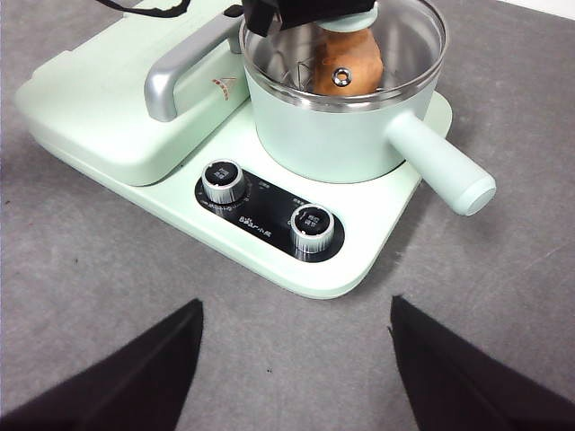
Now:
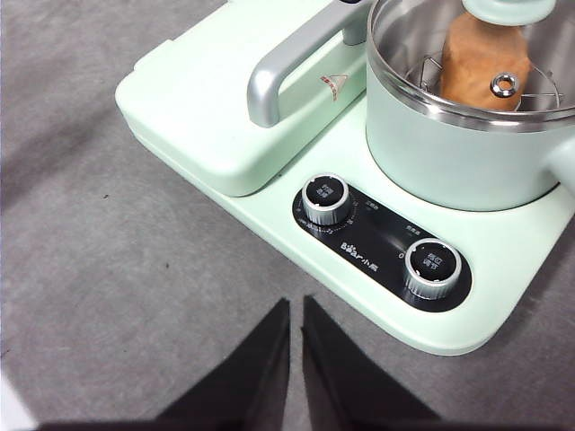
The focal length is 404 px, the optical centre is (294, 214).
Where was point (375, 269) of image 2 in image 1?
[269, 235]
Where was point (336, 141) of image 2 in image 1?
[231, 135]
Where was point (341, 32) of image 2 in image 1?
[227, 42]
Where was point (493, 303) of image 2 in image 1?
[361, 250]
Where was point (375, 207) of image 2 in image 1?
[267, 186]
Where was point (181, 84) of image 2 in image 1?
[81, 88]
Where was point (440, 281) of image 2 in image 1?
[319, 235]
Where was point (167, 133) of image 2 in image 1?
[69, 131]
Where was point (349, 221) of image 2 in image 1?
[246, 199]
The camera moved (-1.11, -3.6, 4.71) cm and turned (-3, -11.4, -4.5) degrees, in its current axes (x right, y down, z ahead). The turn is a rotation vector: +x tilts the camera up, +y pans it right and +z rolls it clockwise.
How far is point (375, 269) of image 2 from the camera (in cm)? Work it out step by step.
Match in image 1: (269, 235)
Lens distortion: small
Without the rotation = (269, 235) rotated by (3, 11.4, 4.5) degrees = (349, 215)
Parallax in y = 215 - 269 = -54 px
Pixels from centre = 215 - 214 = 1 px
Depth = (focal length * move down - pixels from centre * move ahead) / parallax = (404 * (-3.6) - 1 * 4.71) / (-54) = (-1454.4 - 4.71) / (-54) = -1459.11 / (-54) = 27.0 cm
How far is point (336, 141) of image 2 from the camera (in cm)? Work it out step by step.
Match in image 1: (231, 135)
Lens distortion: small
Without the rotation = (231, 135) rotated by (3, 11.4, 4.5) degrees = (319, 112)
Parallax in y = 112 - 141 = -29 px
Pixels from centre = 112 - 214 = -102 px
Depth = (focal length * move down - pixels from centre * move ahead) / parallax = (404 * (-3.6) - (-102) * 4.71) / (-29) = (-1454.4 - (-480.42)) / (-29) = -973.98 / (-29) = 33.6 cm
